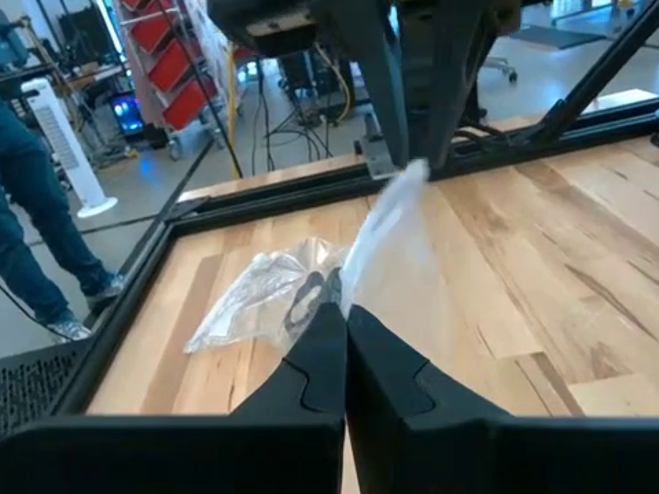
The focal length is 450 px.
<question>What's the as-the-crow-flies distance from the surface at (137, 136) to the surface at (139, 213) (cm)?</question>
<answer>145.0</answer>
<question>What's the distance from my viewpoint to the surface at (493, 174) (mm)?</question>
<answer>576</answer>
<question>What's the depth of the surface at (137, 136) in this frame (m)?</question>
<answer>4.083</answer>
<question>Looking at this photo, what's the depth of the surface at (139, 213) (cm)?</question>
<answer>298.6</answer>
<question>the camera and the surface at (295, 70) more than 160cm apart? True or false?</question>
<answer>True</answer>
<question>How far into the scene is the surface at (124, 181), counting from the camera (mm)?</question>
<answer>3758</answer>
